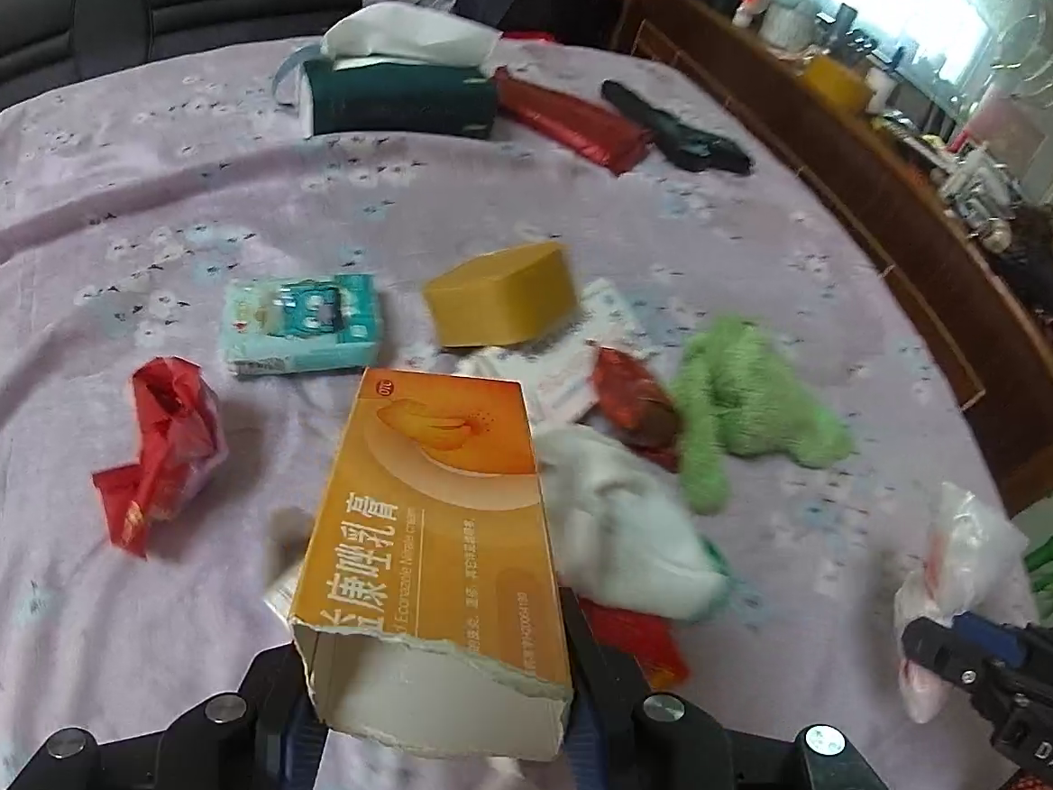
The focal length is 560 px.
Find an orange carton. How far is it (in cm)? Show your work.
Position in the image: (432, 545)
Edge pixels: (302, 560), (552, 566)
Apparent span = √((552 − 302)² + (566 − 560)²) = 250 px
Actual span ≈ 4.4 cm
Distance = focal length × actual span / apparent span = 560 × 4.4 / 250 = 9.9 cm
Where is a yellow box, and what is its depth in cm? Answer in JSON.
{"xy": [504, 297], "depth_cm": 23.9}
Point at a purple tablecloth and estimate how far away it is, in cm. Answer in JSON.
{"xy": [44, 581], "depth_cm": 19.7}
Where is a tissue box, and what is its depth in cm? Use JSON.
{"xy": [400, 94], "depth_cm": 33.9}
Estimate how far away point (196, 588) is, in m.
0.210
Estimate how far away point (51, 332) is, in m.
0.251
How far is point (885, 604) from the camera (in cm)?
24.9
